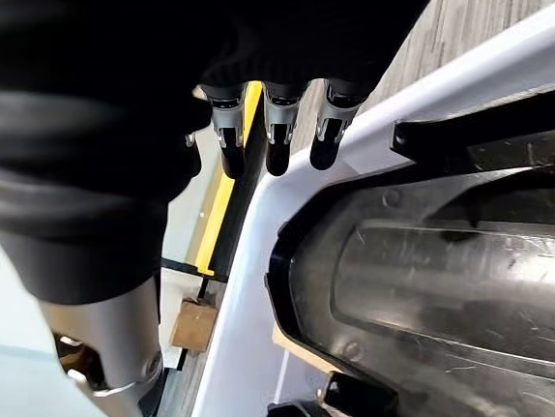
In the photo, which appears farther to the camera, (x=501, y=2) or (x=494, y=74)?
(x=501, y=2)

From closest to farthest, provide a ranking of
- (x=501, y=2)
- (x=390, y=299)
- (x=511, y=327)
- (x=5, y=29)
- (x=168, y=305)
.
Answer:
1. (x=5, y=29)
2. (x=511, y=327)
3. (x=390, y=299)
4. (x=501, y=2)
5. (x=168, y=305)

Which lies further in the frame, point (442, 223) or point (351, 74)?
point (442, 223)

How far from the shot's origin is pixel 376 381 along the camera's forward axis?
0.149 metres

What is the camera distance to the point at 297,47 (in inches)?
2.79

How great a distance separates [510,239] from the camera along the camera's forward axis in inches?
5.40

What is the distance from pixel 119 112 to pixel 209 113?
23mm

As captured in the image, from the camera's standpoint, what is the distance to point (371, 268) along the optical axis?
0.182 meters

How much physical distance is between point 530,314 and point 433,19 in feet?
2.384

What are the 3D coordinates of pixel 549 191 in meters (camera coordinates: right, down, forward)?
(0.112, -0.007, 0.132)

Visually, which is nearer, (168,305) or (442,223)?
(442,223)

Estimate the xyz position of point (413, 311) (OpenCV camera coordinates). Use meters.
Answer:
(0.068, 0.052, 0.157)

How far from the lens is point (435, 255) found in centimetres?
15.8

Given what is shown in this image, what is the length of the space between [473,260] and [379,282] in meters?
0.047

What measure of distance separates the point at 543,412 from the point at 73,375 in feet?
0.512

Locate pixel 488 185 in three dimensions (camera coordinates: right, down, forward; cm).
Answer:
(9.8, -1.1, 14.9)

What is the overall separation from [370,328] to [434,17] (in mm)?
727

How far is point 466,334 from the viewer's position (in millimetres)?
137

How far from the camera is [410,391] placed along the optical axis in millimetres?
145

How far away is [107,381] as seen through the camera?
70 mm

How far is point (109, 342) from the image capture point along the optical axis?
6.5cm

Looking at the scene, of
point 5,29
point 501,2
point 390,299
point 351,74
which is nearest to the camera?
point 5,29
